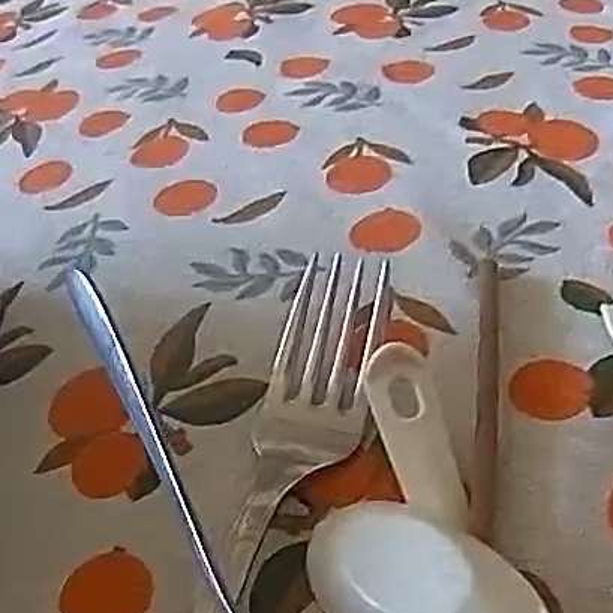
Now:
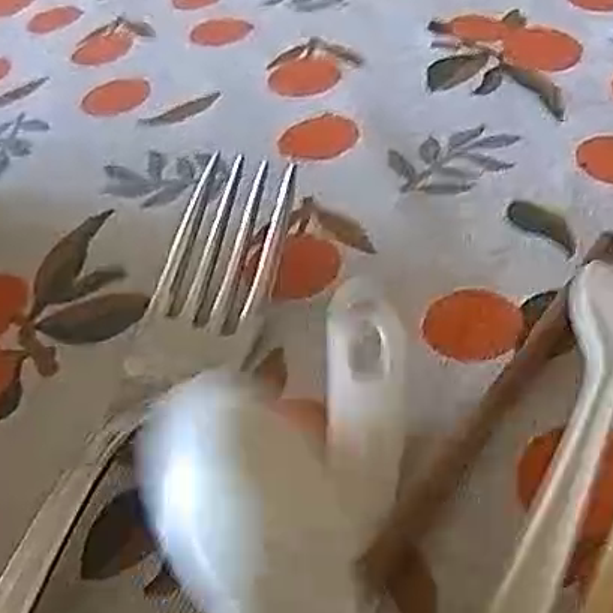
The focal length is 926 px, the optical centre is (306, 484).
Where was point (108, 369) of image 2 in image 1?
[240, 445]
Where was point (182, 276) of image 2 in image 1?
[294, 361]
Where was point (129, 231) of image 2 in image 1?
[230, 322]
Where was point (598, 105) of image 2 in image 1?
out of view
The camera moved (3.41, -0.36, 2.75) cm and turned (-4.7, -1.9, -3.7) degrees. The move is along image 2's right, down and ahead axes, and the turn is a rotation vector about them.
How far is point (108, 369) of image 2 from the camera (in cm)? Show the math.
In image 1: (240, 445)
Lens distortion: small
Corrected for the turn = (240, 445) rotated by (4.7, 1.9, 3.7) degrees = (276, 365)
Disparity in x = 276 - 108 = 168 px
Pixels from centre = 276 - 306 = -30 px
Depth = (focal length · move right - pixels from centre · move ahead) / disparity = (926 · 3.41 - (-30) · 2.75) / 168 = (3157.66 - (-82.5)) / 168 = 3240.16 / 168 = 19.3 cm
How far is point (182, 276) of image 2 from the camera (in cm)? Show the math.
In image 1: (294, 361)
Lens distortion: small
Corrected for the turn = (294, 361) rotated by (4.7, 1.9, 3.7) degrees = (335, 283)
Disparity in x = 335 - 182 = 153 px
Pixels from centre = 335 - 306 = 29 px
Depth = (focal length · move right - pixels from centre · move ahead) / disparity = (926 · 3.41 - 29 · 2.75) / 153 = (3157.66 - 79.75) / 153 = 3077.91 / 153 = 20.1 cm
